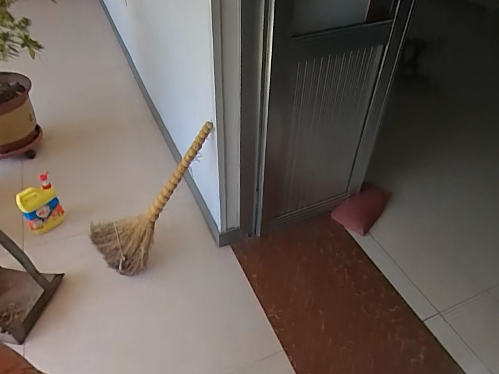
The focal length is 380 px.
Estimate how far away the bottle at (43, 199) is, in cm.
164.1
